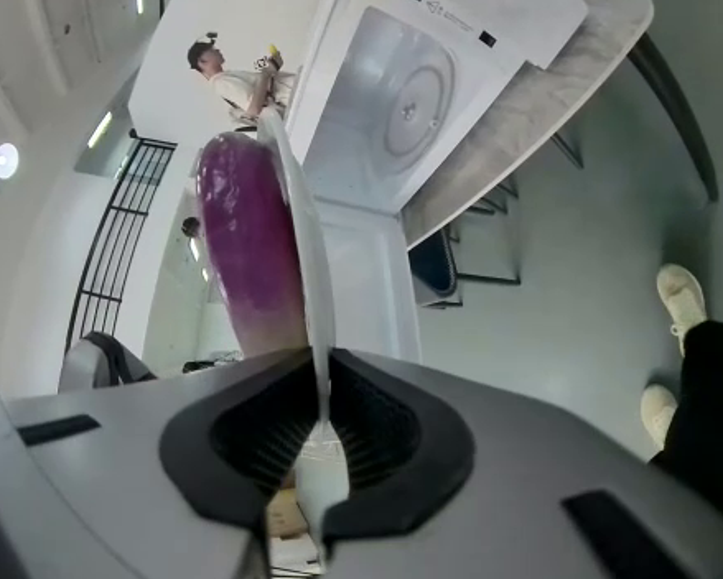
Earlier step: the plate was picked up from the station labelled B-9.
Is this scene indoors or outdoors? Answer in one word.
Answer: Indoors
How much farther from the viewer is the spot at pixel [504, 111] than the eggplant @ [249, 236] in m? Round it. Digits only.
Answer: 0.16
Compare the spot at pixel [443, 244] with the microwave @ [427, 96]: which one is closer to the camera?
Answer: microwave @ [427, 96]
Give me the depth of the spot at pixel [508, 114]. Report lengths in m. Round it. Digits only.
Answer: 0.25
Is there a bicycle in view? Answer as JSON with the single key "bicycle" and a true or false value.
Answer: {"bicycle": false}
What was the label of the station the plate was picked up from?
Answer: The plate was picked up from station B-9.
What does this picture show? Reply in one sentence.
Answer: A gripper holds the edge of a white plate with a purple eggplant-like object on it, near an open white microwave on a table, with a person in a cap in the background.
